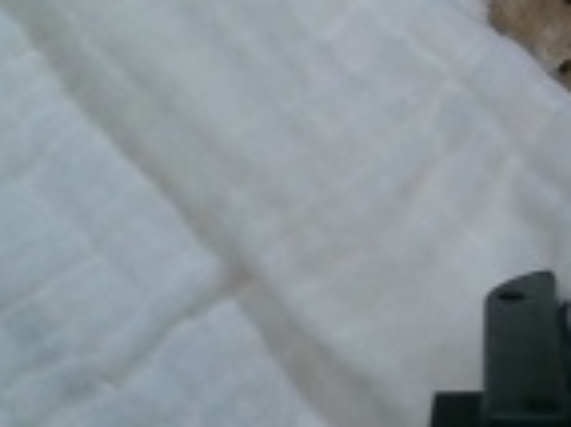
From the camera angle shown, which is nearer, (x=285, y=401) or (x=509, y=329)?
(x=509, y=329)

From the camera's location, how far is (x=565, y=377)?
7.6cm

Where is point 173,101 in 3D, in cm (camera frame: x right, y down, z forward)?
(-1.7, -1.8, 15.0)

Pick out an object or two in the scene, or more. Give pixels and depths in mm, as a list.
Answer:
- cloth (157, 105): 151 mm

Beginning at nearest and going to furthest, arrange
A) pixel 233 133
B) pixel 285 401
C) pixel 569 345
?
pixel 569 345, pixel 285 401, pixel 233 133

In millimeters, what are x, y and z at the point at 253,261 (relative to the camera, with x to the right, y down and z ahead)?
(-4, 7, 126)

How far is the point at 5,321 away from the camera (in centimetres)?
14.9

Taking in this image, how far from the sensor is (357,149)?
0.433 feet

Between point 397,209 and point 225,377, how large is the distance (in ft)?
0.11

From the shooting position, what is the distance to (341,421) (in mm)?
107

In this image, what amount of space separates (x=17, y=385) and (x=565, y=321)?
8.8 centimetres

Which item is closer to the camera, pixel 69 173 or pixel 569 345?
pixel 569 345

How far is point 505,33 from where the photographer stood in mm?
142

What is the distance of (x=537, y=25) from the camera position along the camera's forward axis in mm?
145

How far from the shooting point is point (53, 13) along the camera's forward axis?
0.575ft

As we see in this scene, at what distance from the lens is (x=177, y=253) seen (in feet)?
0.43

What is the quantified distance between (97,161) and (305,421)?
61 mm

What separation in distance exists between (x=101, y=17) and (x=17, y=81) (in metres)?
0.02
